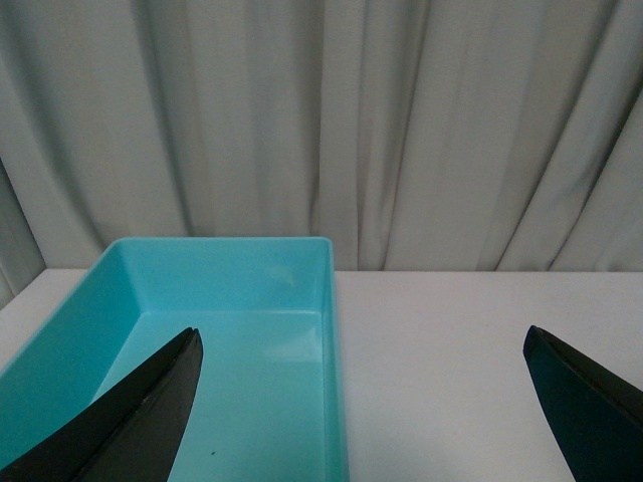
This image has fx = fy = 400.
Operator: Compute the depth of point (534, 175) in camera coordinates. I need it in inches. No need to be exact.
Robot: It's about 19 inches away.
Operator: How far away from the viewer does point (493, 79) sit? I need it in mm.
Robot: About 412 millimetres.
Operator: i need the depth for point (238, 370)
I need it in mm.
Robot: Somewhere near 408 millimetres.
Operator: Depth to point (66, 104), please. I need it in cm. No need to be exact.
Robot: 44 centimetres, roughly.
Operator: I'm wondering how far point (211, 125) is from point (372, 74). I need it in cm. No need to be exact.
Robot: About 18 centimetres apart.
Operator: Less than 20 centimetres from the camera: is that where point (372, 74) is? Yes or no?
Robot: No
